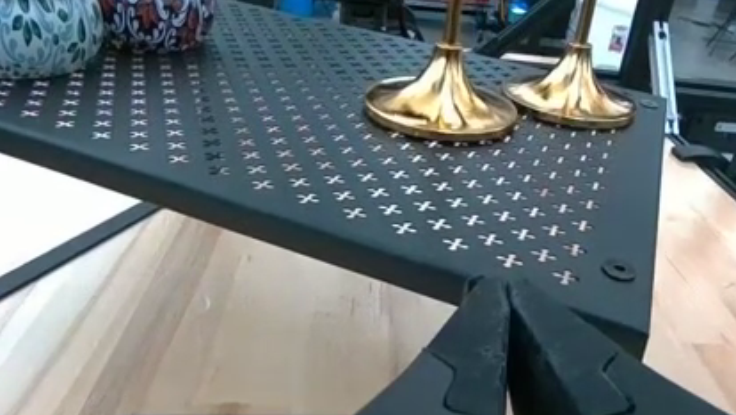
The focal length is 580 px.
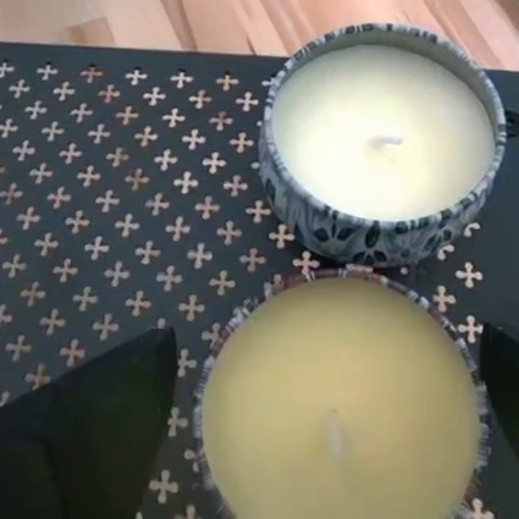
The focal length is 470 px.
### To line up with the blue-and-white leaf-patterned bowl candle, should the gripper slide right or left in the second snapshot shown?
right

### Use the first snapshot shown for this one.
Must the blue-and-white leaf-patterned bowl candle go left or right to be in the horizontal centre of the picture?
right

